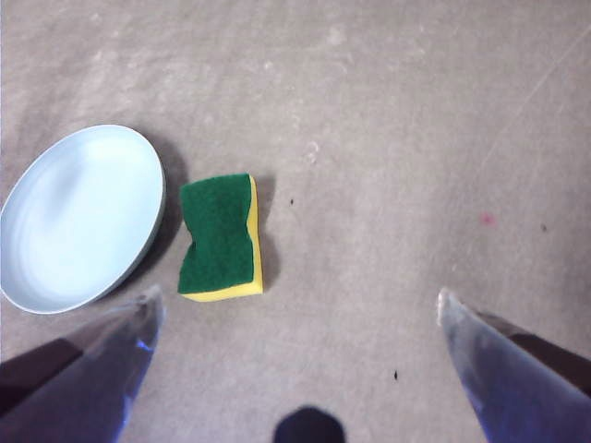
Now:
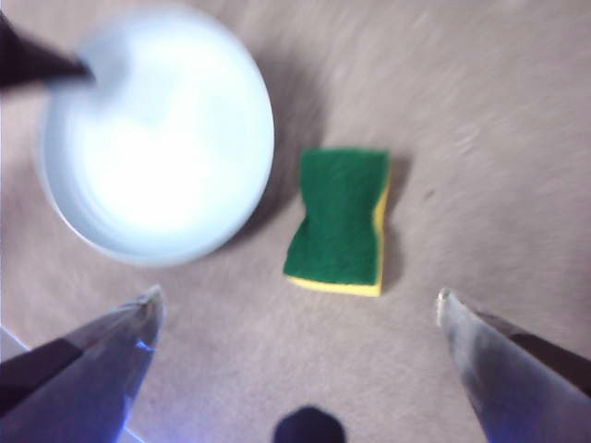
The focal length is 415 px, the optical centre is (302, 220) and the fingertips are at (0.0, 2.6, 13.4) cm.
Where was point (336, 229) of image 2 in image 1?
[216, 243]
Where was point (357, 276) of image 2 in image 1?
[237, 277]
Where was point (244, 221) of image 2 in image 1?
[144, 254]
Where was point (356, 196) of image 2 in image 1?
[229, 212]
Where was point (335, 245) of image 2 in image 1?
[217, 257]
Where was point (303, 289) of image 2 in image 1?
[202, 304]
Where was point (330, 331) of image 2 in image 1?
[229, 333]
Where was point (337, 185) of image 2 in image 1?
[212, 208]
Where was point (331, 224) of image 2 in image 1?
[212, 241]
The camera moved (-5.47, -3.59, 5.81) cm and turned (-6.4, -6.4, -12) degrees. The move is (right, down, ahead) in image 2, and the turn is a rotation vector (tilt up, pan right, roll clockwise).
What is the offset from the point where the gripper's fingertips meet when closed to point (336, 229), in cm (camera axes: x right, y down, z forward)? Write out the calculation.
Match in image 1: (216, 243)
Lens distortion: small
Without the rotation = (216, 243) rotated by (6.4, 6.4, 12) degrees = (265, 184)
Shift in x = 265 - 336 = -71 px
Pixels from centre = 265 - 302 = -37 px
Depth = (focal length × move right - pixels from centre × move ahead) / shift = (415 × (-5.47) - (-37) × 5.81) / (-71) = (-2270.05 - (-214.97)) / (-71) = -2055.08 / (-71) = 28.9 cm
Right of the camera = (x - centre x) × depth / focal length = (336 - 302) × 28.9 / 415 = 2.4 cm
Down from the camera = (y - centre y) × depth / focal length = (229 - 220) × 28.9 / 415 = 0.6 cm
Offset = (right, down, depth) - fingertips = (2.4, 0.6, 28.9) - (0.0, 2.6, 13.4) = (2.4, -2.0, 15.5) cm
Would the fingertips close on that exact spot? no
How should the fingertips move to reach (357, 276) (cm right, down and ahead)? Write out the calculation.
Match in image 1: (237, 277)
Lens distortion: small
Without the rotation = (237, 277) rotated by (6.4, 6.4, 12) degrees = (278, 221)
Shift in x = 278 - 357 = -79 px
Pixels from centre = 278 - 302 = -24 px
Depth = (focal length × move right - pixels from centre × move ahead) / shift = (415 × (-5.47) - (-24) × 5.81) / (-79) = (-2270.05 - (-139.44)) / (-79) = -2130.61 / (-79) = 27.0 cm
Right of the camera = (x - centre x) × depth / focal length = (357 - 302) × 27.0 / 415 = 3.6 cm
Down from the camera = (y - centre y) × depth / focal length = (276 - 220) × 27.0 / 415 = 3.6 cm
Offset = (right, down, depth) - fingertips = (3.6, 3.6, 27.0) - (0.0, 2.6, 13.4) = (3.6, 1.0, 13.6) cm
Would the fingertips close on that exact spot? no
